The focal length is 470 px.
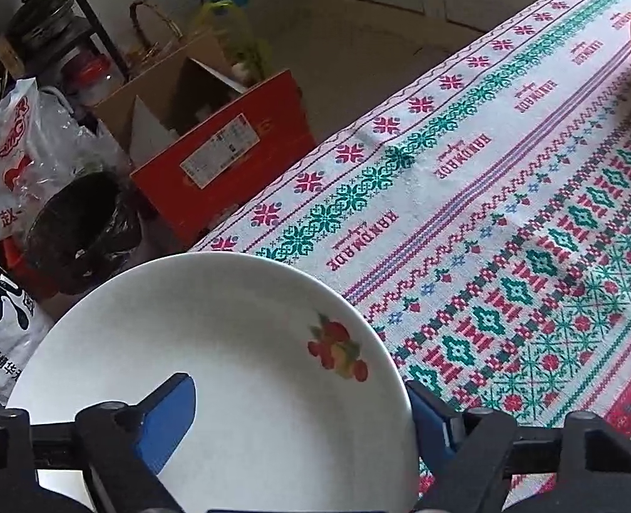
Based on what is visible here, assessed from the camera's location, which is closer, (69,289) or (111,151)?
(69,289)

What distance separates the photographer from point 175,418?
11.7 centimetres

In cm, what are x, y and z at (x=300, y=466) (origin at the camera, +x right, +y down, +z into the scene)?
(-0.5, 7.0, 14.6)

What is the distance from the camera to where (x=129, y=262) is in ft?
2.591

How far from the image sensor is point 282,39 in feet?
4.948

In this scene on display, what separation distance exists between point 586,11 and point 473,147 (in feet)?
0.613

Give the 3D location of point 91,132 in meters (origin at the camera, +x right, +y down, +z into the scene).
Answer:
(-0.514, -0.292, 0.963)

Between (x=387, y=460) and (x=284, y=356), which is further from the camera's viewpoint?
(x=284, y=356)

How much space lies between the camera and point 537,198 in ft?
0.670

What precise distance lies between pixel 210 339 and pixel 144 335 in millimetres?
29

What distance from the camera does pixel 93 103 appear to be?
1204mm

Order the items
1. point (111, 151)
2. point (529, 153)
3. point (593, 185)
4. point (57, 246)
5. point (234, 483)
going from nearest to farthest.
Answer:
point (234, 483) → point (593, 185) → point (529, 153) → point (57, 246) → point (111, 151)

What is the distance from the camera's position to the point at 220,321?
0.173 metres

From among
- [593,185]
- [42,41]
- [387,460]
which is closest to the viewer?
[387,460]

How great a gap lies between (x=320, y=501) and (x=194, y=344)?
0.077 meters

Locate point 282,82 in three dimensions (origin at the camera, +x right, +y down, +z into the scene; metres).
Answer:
(-0.051, -0.277, 0.705)

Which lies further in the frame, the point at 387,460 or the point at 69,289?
the point at 69,289

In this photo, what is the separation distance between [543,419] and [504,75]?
20.3 centimetres

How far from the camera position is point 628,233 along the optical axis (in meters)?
0.179

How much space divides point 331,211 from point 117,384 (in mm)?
129

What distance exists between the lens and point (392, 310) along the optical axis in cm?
19.1

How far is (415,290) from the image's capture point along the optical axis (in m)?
0.194
